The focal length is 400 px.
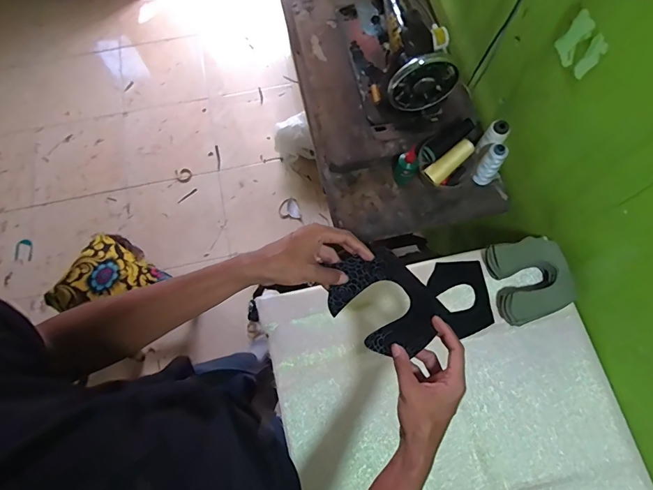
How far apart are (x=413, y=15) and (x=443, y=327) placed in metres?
0.61

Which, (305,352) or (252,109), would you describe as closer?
(305,352)

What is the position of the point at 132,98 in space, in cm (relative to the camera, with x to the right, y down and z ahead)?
(-93.8, -70.9, 191.9)

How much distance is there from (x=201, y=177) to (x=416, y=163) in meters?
1.20

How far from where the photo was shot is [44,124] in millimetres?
1776

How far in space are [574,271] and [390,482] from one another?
569 mm

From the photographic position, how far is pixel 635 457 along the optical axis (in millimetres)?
698

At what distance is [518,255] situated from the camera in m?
0.76

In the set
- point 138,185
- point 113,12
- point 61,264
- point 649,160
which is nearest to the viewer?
point 649,160

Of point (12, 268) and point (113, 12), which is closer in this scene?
point (12, 268)

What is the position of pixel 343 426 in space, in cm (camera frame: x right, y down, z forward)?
(3.1, 33.3, 73.0)

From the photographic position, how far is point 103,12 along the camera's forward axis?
2108 millimetres

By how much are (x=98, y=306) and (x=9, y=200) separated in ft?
5.48

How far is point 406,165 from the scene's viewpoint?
0.83m

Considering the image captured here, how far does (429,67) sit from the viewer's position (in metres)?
0.73

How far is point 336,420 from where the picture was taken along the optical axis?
2.406ft

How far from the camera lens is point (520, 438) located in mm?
718

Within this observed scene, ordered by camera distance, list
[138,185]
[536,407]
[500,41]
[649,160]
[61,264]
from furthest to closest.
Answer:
[138,185]
[61,264]
[500,41]
[536,407]
[649,160]

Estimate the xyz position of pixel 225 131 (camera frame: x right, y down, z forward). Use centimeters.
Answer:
(-46.5, -52.2, 183.1)

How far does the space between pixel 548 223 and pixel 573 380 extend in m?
0.32

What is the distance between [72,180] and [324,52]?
1.26m

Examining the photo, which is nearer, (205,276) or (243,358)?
(205,276)

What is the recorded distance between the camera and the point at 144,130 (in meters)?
1.81
